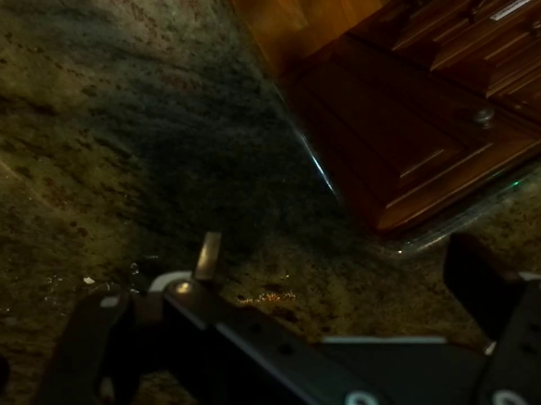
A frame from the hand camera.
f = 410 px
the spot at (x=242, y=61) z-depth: 33 centimetres
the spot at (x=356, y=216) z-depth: 45 centimetres
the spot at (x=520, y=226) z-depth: 51 centimetres
